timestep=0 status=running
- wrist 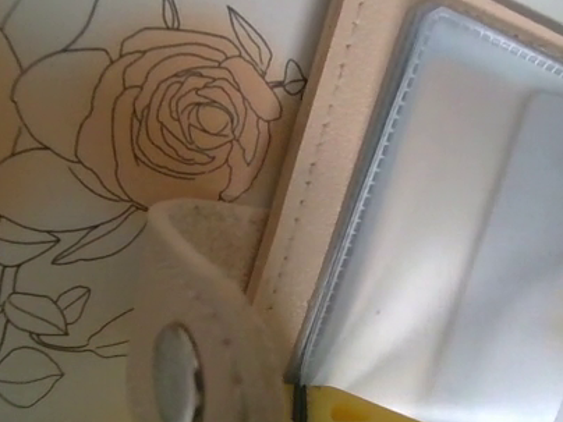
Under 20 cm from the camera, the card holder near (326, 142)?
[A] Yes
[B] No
A
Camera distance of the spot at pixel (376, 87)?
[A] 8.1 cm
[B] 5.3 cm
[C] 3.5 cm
A
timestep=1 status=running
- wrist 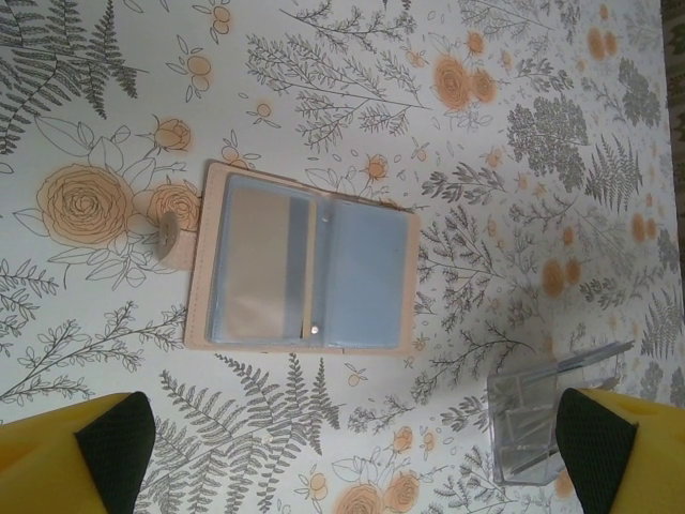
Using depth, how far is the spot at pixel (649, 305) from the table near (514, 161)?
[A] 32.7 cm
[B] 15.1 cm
A
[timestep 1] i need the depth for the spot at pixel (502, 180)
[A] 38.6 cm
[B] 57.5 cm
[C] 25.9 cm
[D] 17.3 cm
A
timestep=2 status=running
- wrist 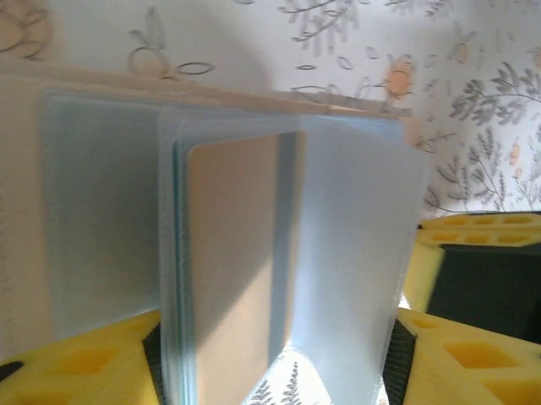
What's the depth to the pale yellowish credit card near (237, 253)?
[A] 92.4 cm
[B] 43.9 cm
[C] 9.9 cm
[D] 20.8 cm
C
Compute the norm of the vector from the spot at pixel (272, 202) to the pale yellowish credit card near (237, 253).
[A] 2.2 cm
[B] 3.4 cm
A
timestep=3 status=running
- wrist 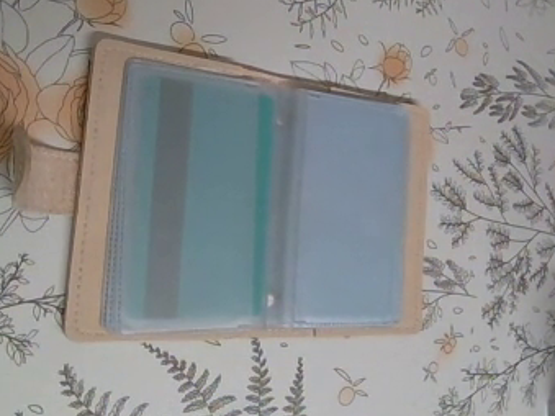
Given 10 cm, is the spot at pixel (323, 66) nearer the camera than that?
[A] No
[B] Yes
A
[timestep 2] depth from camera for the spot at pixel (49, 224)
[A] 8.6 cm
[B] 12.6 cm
A
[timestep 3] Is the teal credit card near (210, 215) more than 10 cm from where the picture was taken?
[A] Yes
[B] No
A
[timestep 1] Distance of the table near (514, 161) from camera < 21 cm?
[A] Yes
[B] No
B
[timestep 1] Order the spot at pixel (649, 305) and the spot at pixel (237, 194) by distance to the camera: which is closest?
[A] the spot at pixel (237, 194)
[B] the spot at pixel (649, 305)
A
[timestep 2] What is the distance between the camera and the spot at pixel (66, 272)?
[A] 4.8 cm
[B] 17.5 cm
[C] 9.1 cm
C
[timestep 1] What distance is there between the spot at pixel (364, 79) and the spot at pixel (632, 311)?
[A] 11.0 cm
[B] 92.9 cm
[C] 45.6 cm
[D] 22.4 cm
C
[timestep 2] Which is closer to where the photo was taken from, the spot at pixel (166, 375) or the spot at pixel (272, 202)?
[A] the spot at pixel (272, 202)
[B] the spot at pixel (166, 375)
B
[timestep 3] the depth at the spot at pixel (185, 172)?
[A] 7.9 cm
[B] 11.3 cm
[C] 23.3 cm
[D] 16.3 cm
C
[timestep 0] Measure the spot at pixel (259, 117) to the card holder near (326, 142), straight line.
1.1 cm.
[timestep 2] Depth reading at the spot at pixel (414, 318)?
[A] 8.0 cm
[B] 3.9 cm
A
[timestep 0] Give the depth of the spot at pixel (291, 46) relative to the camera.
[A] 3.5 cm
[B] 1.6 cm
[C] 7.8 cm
C
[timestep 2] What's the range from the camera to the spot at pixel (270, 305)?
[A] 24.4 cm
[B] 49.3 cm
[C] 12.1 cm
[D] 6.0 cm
C
